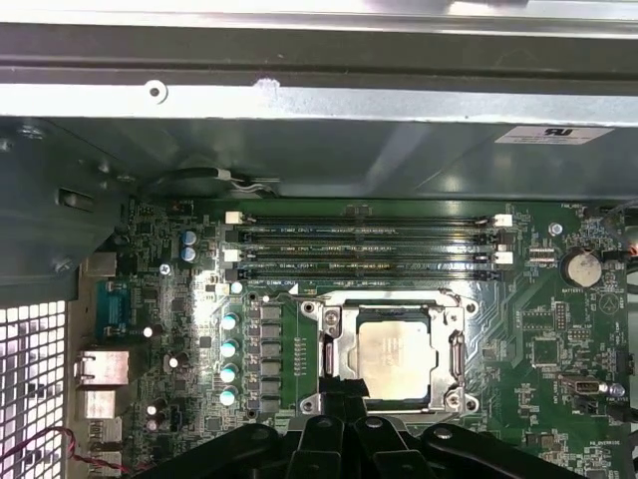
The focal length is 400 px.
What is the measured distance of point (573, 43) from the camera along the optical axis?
0.271ft

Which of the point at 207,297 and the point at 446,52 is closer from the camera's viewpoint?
the point at 446,52

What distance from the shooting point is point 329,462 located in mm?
91

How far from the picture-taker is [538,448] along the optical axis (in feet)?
0.757

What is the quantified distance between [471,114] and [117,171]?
14.6cm

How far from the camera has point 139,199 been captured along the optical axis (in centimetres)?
23.0

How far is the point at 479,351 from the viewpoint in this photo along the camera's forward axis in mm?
232

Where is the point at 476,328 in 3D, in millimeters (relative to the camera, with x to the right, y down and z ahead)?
(93, 50, 232)

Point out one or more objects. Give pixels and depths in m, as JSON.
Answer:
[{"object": "green motherboard", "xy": [558, 340], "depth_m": 0.234}, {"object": "cpu", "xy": [396, 357], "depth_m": 0.222}, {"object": "case wall", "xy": [320, 100], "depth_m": 0.082}]

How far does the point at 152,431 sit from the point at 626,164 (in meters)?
0.267

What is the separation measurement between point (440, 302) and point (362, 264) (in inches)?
1.98

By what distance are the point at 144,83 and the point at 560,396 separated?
266mm

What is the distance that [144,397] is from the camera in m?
0.225

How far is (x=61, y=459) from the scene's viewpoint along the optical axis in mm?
186

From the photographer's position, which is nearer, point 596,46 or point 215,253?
point 596,46

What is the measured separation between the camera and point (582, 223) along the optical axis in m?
0.237

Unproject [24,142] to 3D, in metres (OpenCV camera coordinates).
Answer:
(-0.089, -0.031, 0.118)
